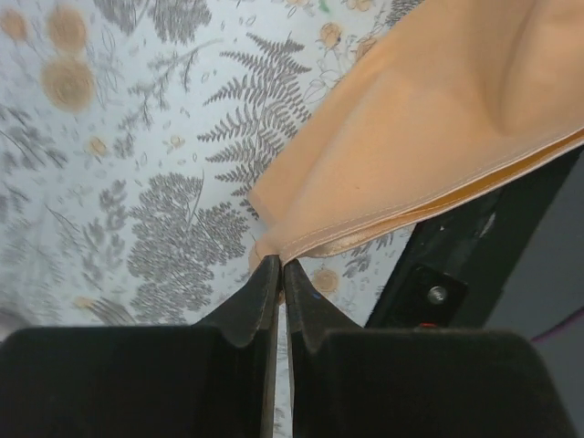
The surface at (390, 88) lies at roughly 29.2cm from the camera.
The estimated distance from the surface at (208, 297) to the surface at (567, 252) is 34.9cm.
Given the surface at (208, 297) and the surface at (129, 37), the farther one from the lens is the surface at (208, 297).
